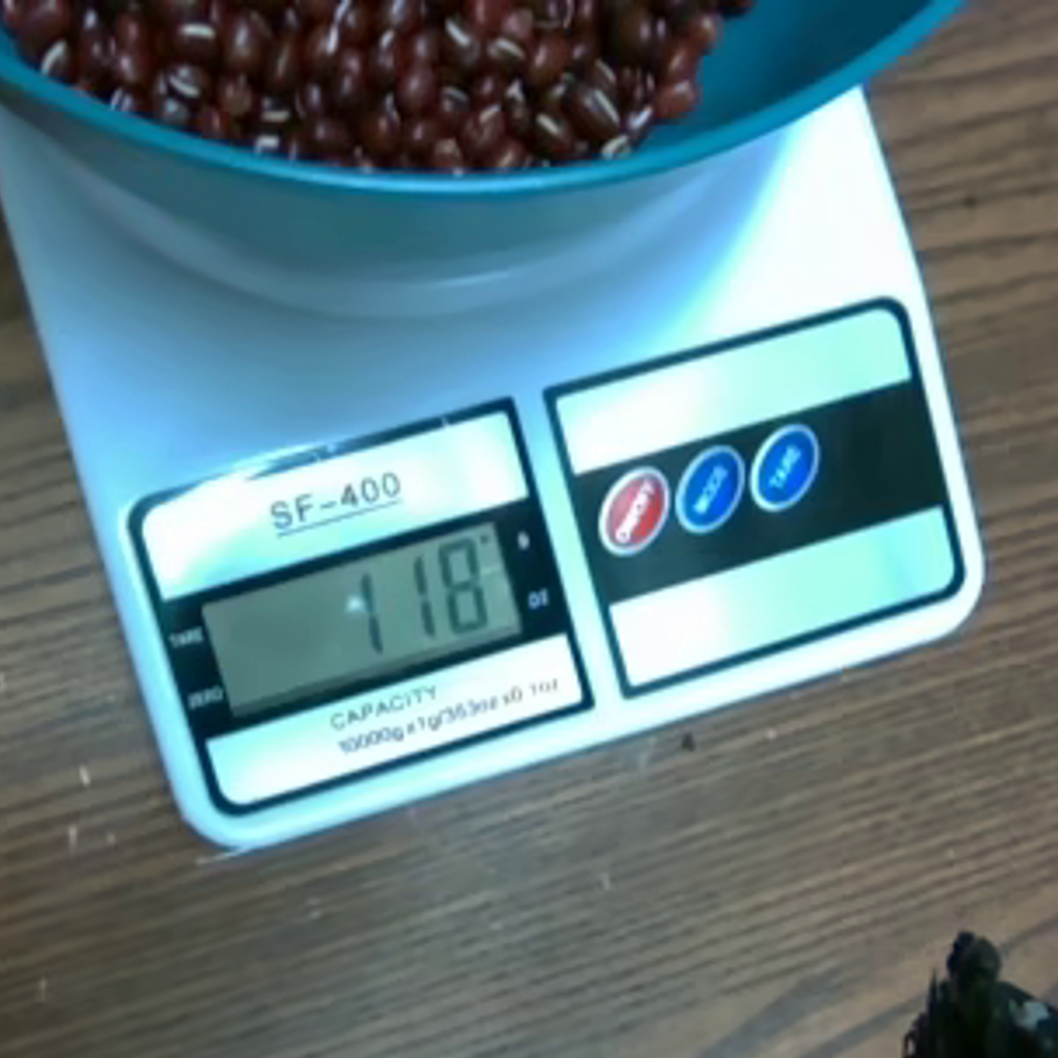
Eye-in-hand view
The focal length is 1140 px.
estimated width of the display (centimeters) = 2.0
longest extent of the display (centimeters) = 5.2
lens-to-white scale distance (centimeters) = 19.6
